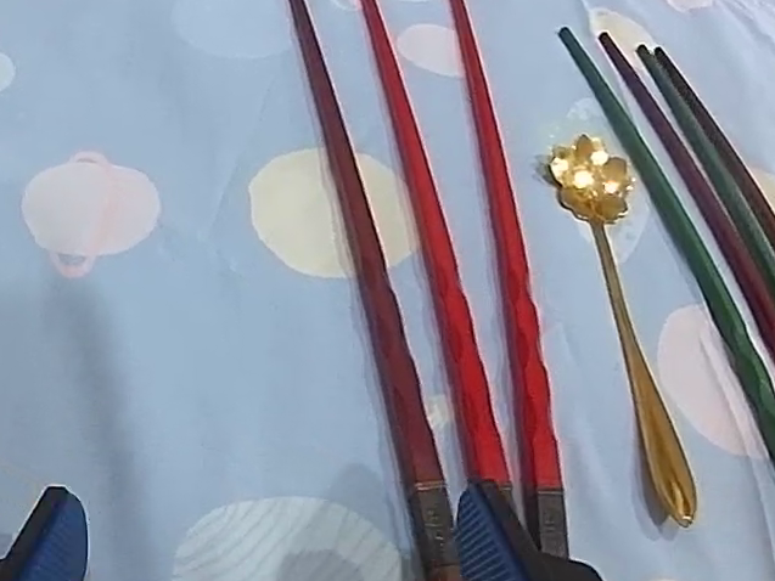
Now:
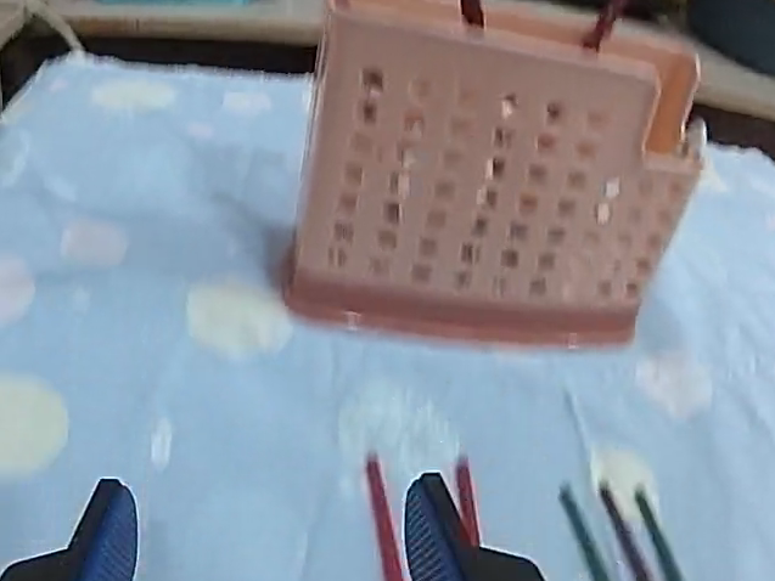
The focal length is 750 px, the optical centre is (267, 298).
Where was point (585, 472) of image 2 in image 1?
[584, 21]
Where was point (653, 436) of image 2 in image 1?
[655, 15]
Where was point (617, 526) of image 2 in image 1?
[621, 66]
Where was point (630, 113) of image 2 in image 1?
out of view
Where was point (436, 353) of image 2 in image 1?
out of view
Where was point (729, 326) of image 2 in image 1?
out of view
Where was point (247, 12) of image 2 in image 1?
out of view
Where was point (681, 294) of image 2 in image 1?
out of view
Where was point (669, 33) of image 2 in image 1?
out of view
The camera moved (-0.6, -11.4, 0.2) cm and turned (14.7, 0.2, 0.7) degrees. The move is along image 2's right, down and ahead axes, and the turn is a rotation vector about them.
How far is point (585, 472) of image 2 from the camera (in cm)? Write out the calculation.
Match in image 1: (584, 21)
Lens distortion: too large to triangulate
Depth by eye ≈ 28.8 cm
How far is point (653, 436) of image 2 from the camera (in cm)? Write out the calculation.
Match in image 1: (655, 15)
Lens distortion: too large to triangulate
Depth by eye ≈ 30.4 cm
